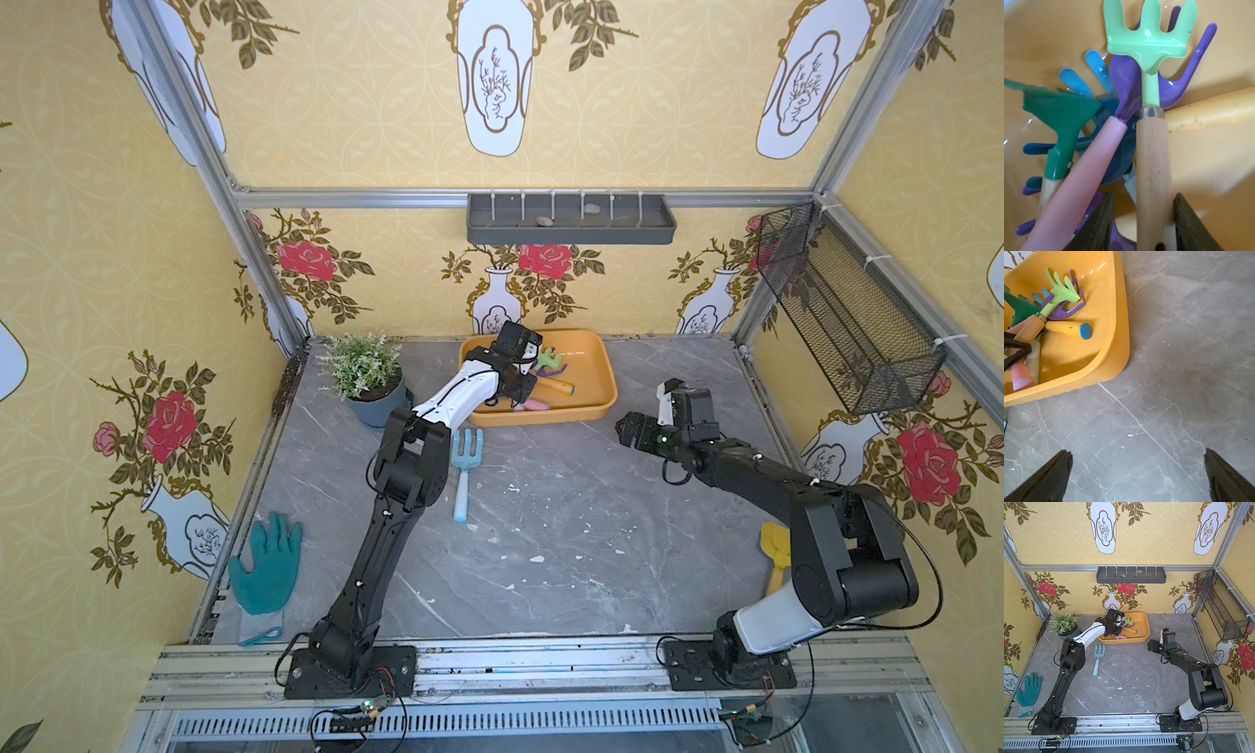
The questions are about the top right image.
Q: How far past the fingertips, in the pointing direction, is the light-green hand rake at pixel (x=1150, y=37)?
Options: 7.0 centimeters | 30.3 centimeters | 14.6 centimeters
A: 7.0 centimeters
